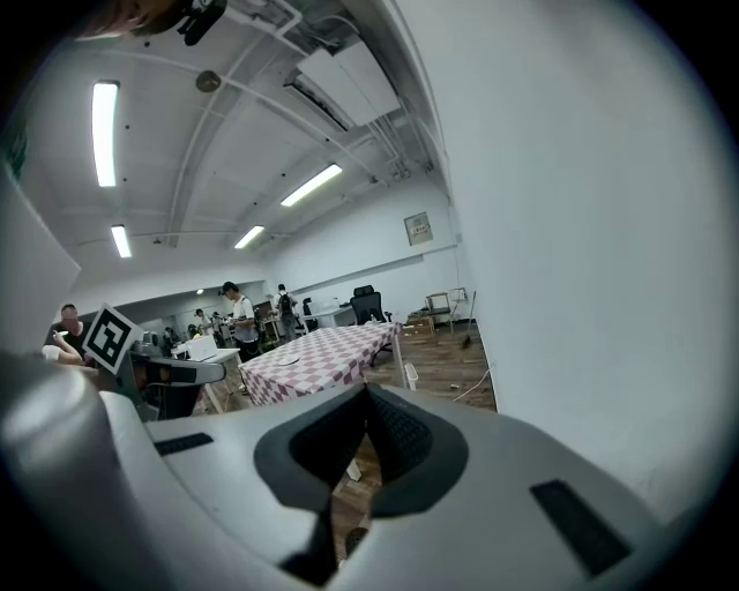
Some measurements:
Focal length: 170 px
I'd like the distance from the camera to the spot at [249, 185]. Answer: 7.9 feet.
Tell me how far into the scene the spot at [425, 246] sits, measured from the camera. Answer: 10.3 feet.
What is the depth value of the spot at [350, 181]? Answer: 10.2 feet.
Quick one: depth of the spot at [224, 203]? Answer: 8.5 feet.
